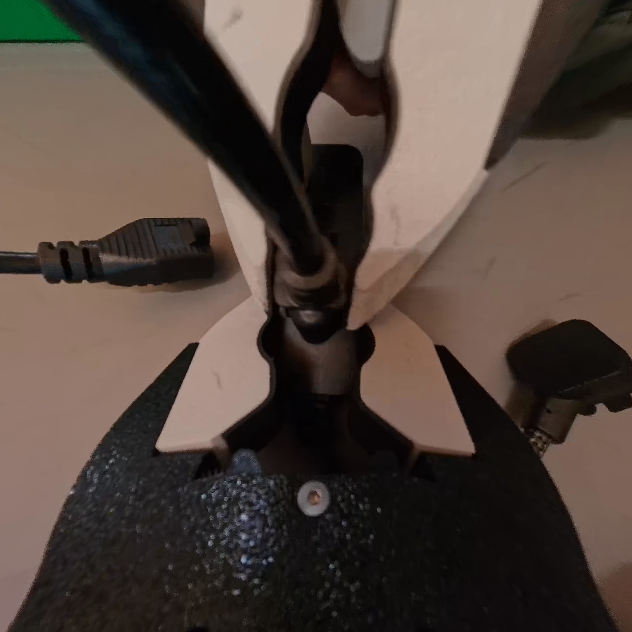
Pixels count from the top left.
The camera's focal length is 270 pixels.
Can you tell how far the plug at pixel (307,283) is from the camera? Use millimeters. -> about 67 mm
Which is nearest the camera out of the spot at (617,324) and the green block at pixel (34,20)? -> the spot at (617,324)
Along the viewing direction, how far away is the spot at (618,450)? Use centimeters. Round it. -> about 13 cm
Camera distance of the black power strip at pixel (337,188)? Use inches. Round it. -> about 5 in
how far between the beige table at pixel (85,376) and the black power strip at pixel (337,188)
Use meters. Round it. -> about 0.16 m
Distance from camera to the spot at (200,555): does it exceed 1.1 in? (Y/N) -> Y
